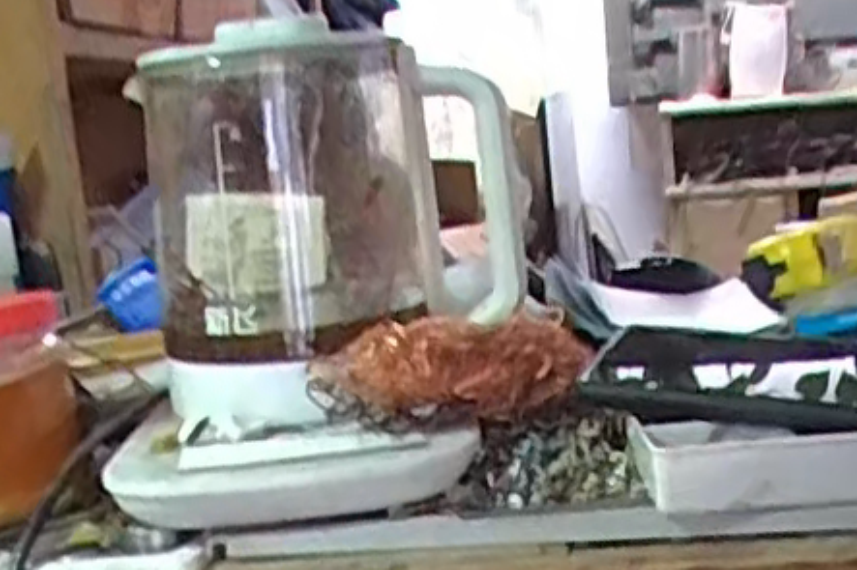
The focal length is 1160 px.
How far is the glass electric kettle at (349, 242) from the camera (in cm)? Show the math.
Edges: (314, 15), (314, 418)
True size ≈ 20.7 cm
Size in pixels = 418 - 15 = 403 px
Depth = focal length * true size / size in pixels = 1160 * 20.7 / 403 = 59.6 cm
